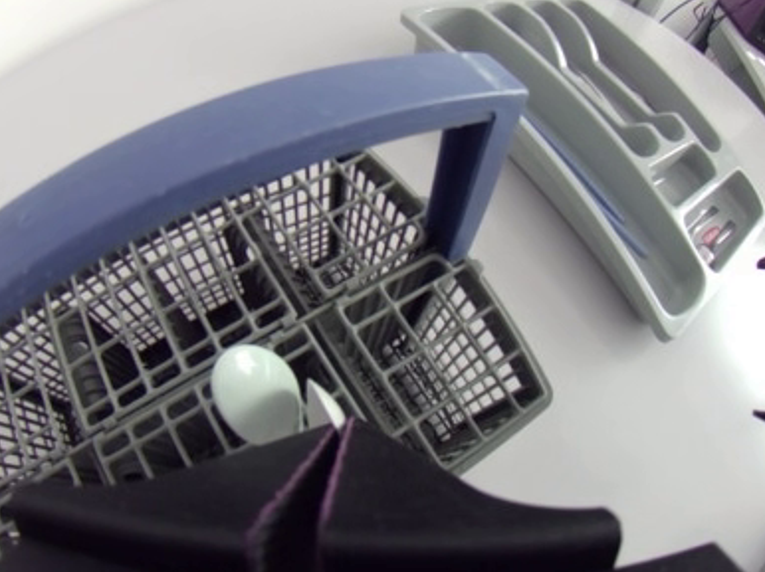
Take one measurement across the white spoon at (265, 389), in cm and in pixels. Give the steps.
Actual span ≈ 2.2 cm
Opposite edges: (220, 412), (295, 375)
Span in the image = √((295 - 220)² + (412 - 375)²) = 84 px
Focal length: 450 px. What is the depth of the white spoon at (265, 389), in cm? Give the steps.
Distance from the camera = focal length · actual span / span in the image = 450 · 2.2 / 84 = 11.8 cm
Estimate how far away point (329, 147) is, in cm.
7.1
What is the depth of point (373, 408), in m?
0.147
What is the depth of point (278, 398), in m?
0.113
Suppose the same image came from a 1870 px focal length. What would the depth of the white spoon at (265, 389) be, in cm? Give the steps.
Distance from the camera = focal length · actual span / span in the image = 1870 · 2.2 / 84 = 49.0 cm
